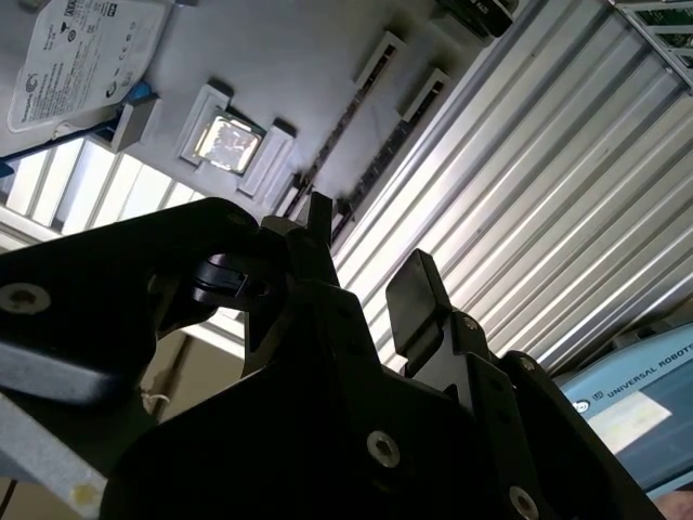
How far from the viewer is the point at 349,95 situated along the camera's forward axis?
0.907 feet

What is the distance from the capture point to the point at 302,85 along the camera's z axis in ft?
0.894

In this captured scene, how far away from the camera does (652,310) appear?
1.241 ft

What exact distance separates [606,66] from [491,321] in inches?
8.31

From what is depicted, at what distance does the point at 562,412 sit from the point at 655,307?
0.356 m

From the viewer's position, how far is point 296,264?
4.13 inches

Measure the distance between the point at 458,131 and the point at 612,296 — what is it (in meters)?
0.209

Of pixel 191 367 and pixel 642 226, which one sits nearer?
pixel 642 226

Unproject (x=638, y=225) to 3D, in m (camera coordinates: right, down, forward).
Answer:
(0.232, -0.026, 0.337)

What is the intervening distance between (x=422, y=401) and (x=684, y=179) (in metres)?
0.347

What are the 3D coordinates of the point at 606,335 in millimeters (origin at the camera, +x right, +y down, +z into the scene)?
(241, 70, 391)

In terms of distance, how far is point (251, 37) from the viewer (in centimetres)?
25.9

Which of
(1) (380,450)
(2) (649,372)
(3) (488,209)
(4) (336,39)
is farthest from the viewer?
(2) (649,372)

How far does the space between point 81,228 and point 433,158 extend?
26.8 cm

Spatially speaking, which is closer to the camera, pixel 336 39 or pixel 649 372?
pixel 336 39

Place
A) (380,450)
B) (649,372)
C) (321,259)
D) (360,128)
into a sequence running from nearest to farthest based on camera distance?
(380,450)
(321,259)
(360,128)
(649,372)

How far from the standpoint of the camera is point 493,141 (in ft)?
0.985

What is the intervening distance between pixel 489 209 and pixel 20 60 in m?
0.288

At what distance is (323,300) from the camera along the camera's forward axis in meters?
0.091

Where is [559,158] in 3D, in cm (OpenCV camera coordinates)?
(15.5, -7.3, 30.8)

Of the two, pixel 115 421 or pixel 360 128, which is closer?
pixel 115 421

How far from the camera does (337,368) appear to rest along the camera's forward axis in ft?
0.243

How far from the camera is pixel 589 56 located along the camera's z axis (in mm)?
276
